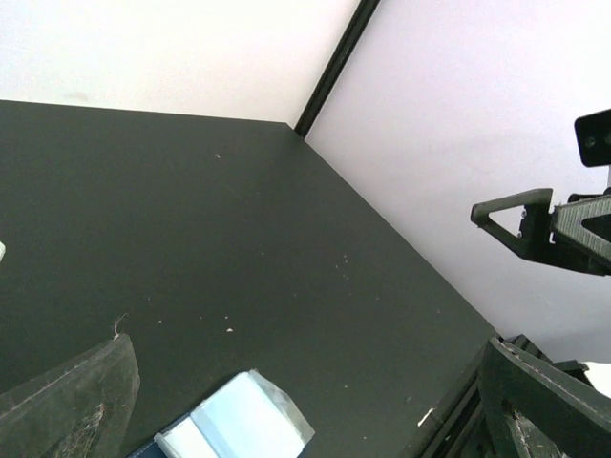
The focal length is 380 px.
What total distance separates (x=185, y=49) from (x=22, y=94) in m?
0.27

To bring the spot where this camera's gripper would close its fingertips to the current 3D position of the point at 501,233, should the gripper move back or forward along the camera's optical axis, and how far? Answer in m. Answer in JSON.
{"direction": "forward", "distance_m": 0.229}

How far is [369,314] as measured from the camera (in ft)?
1.91

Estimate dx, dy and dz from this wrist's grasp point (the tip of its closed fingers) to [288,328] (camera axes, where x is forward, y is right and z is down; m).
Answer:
(0.390, -0.023, 0.092)

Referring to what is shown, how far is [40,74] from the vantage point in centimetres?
56.8

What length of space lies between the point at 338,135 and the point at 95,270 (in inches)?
27.90

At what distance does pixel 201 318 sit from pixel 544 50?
2.384ft

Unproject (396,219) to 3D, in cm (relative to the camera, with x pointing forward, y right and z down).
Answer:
(90.1, 21.7, -2.9)

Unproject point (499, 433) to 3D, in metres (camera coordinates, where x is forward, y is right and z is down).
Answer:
(0.085, 0.045, 0.046)

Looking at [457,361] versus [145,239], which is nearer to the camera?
[145,239]

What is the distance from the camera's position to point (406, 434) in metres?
0.45

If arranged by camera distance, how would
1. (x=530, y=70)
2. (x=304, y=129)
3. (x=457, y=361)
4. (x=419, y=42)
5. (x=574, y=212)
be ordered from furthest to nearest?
(x=304, y=129) > (x=419, y=42) > (x=530, y=70) > (x=457, y=361) > (x=574, y=212)

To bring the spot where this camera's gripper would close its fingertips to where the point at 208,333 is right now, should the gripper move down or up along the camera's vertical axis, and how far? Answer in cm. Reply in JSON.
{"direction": "down", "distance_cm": 8.3}

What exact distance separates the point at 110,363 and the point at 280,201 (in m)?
0.62

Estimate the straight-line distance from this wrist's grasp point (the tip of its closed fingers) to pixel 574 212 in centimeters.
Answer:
21.3

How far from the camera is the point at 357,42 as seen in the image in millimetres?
900

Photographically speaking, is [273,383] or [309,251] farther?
[309,251]

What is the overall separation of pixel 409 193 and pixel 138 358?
679 mm

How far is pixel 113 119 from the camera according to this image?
63.8 centimetres

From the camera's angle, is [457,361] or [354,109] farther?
[354,109]

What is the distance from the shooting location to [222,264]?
513 mm

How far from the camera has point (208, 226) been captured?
555 mm

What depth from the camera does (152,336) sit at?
39.3cm

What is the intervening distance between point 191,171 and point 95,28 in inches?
10.02

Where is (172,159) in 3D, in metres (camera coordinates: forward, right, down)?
(0.634, -0.227, -0.123)

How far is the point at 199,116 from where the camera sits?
78.7cm

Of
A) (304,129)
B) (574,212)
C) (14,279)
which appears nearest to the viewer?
(574,212)
